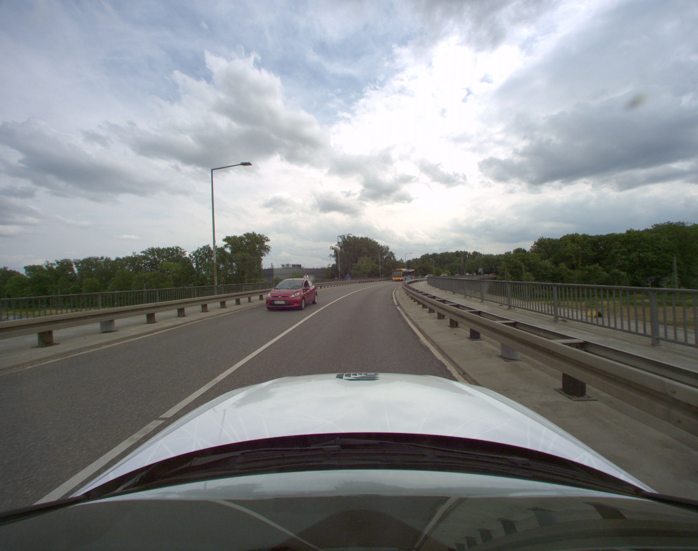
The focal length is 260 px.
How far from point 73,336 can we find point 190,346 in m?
3.51

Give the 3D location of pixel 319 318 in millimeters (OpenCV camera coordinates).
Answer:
(-1225, 1539, 9217)

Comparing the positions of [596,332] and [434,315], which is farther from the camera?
[434,315]

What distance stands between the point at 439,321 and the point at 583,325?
3.26m

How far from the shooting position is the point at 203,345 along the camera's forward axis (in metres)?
5.67

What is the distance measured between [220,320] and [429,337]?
23.1ft

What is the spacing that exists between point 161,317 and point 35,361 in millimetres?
5074

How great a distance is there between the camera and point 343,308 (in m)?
12.2

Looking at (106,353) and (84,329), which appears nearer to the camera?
(106,353)

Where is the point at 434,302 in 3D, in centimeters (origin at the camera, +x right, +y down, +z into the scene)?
(249, 88, 808)

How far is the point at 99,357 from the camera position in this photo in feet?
16.3

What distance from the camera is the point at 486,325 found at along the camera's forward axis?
4505 millimetres

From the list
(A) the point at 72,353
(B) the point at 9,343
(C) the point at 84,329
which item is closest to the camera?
(A) the point at 72,353

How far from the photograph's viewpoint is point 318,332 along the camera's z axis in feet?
22.9

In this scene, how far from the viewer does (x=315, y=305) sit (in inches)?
523

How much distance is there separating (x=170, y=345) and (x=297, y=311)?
19.2 feet

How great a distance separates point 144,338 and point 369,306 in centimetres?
856

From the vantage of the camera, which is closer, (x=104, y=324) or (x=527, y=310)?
(x=104, y=324)

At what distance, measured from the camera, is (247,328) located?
755 cm

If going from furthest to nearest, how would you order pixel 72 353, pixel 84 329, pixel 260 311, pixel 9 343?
1. pixel 260 311
2. pixel 84 329
3. pixel 9 343
4. pixel 72 353

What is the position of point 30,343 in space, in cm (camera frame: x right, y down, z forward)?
(-702, 149, 567)

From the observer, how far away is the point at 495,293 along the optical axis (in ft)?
34.6

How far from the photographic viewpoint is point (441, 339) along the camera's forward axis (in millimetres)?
5778
